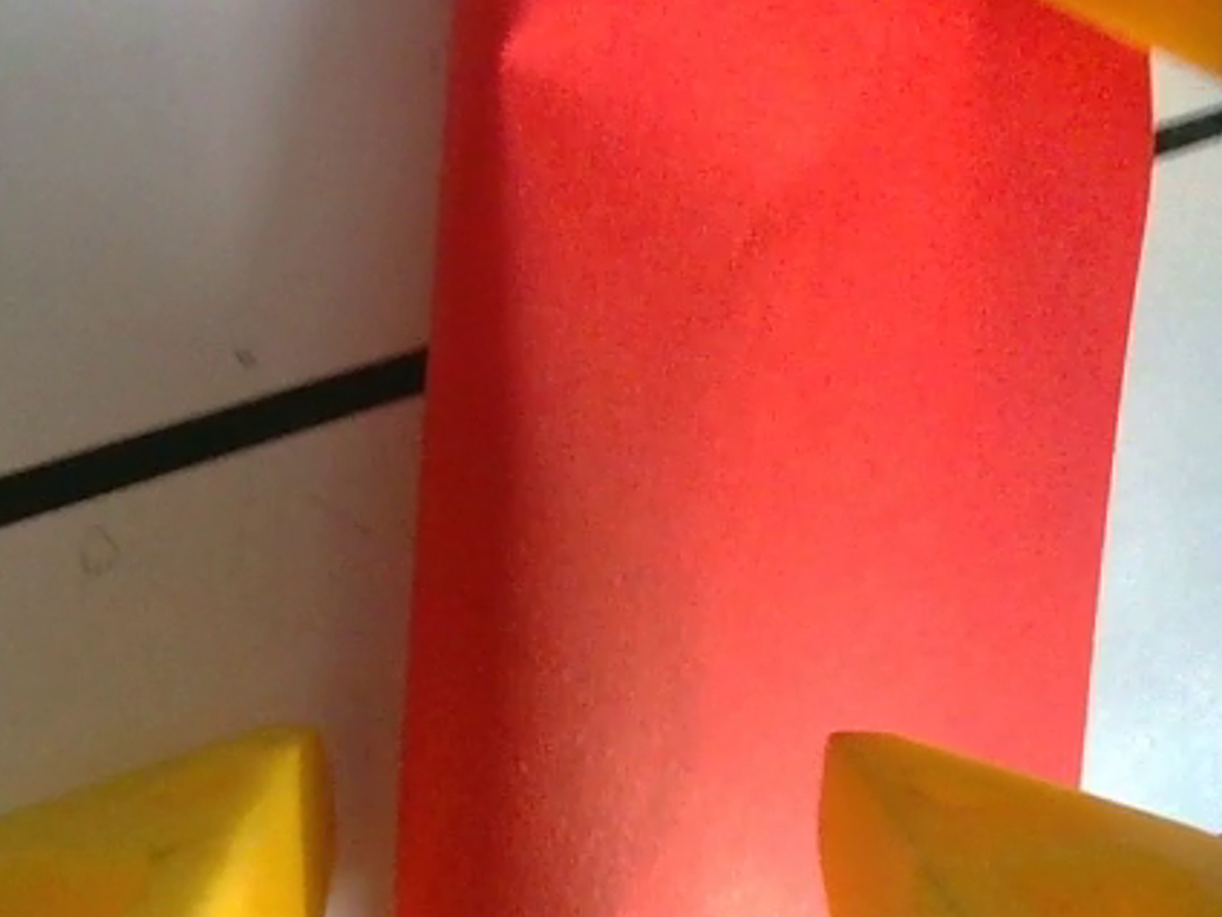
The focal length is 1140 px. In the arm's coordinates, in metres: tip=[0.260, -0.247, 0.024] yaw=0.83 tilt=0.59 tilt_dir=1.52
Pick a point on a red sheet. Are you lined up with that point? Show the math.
Red sheet: at (785, 255)
Going straight down, the gripper lands at: (505, 728)
Error right in the image ~ 0.030 m
Error up in the image ~ 0.043 m
Image right, in the arm's axes = (cos(yaw), sin(yaw)) = (cos(0.83), sin(0.83)) = (0.675, 0.738)
Image up, in the arm's axes = (-sin(yaw), cos(yaw)) = (-0.738, 0.675)
Move = error right * image right + error up * image up = 0.030 * (0.675, 0.738) + 0.043 * (-0.738, 0.675) = (-0.011, 0.051) m
Goal = tip + move = (0.260, -0.247) + (-0.011, 0.051) = (0.249, -0.196) m
Length of the move = sqrt((-0.011)**2 + 0.051**2) = 0.052 m
Lined up (within 0.02 m)? 0.052 >= 0.02, so no
